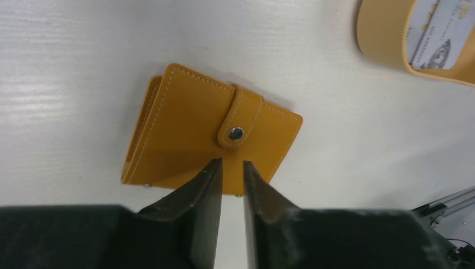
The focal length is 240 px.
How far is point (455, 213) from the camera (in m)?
0.527
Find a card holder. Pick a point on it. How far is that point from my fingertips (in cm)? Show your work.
Where the fingertips would meet: pixel (233, 164), depth ≈ 14.9 cm
Card holder: pixel (208, 120), depth ≈ 14.5 cm
Ahead = object depth - fingertip depth = 14.5 - 14.9 = -0.4 cm
Right of the fingertips ≈ -1.4 cm
Down from the fingertips ≈ -2.6 cm
Total distance = √(ahead² + right² + down²) = √((-0.4)² + (-1.4)² + (-2.6)²) = 3.0 cm
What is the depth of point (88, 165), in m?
0.146
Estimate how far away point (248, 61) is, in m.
0.158
